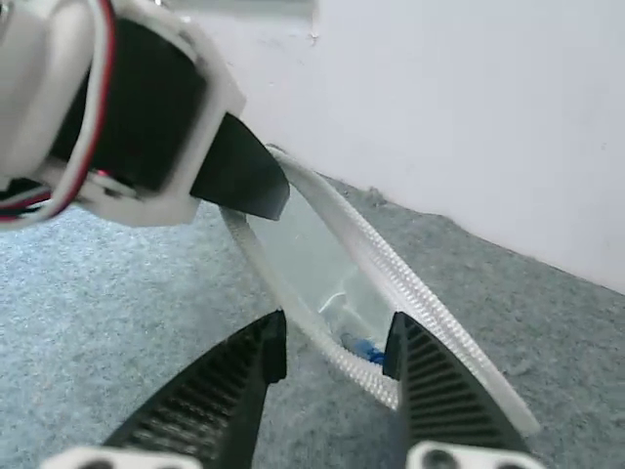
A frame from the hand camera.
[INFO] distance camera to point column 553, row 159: 382 mm
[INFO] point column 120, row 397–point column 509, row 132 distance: 383 mm
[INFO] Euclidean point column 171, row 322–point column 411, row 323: 269 mm
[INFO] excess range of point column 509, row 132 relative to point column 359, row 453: 149 mm
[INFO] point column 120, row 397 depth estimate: 287 mm
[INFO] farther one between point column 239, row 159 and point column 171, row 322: point column 171, row 322
